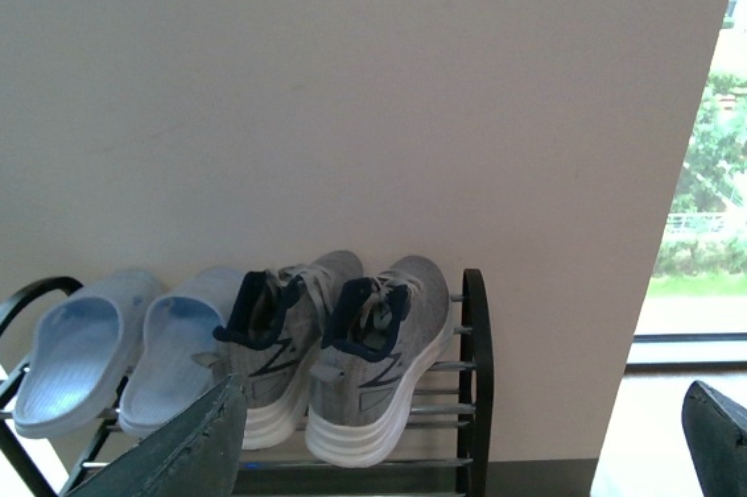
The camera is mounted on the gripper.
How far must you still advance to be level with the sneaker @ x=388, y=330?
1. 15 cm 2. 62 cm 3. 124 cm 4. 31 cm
4
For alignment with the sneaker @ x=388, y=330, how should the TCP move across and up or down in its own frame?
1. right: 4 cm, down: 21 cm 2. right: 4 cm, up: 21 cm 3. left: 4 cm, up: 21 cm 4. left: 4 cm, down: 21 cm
4
